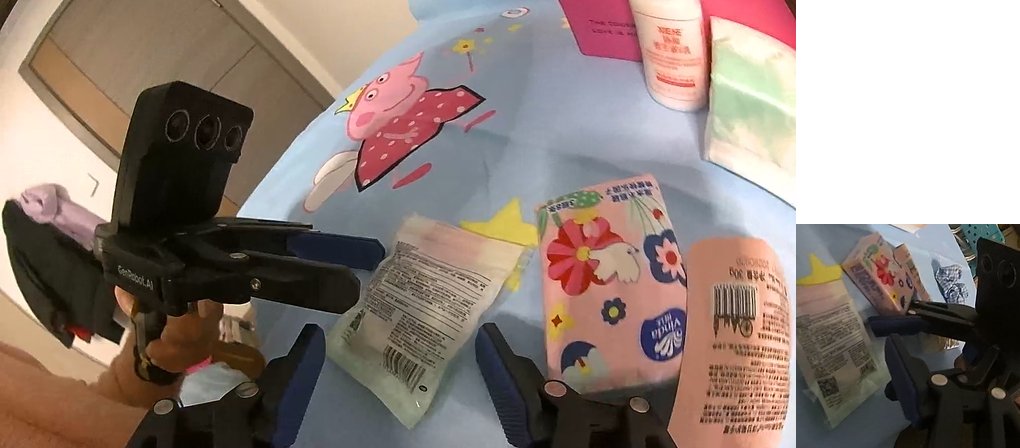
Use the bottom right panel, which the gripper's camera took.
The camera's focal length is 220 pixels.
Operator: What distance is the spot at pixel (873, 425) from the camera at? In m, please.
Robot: 0.165 m.
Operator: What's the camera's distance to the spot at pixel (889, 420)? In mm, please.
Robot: Its depth is about 183 mm.
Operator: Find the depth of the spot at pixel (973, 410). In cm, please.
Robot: It's 8.7 cm away.
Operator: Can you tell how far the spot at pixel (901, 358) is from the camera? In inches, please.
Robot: Approximately 4.0 in.
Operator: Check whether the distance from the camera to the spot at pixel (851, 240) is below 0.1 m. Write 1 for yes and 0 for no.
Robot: 0
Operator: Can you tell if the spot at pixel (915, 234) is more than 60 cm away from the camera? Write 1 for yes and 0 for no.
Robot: 0
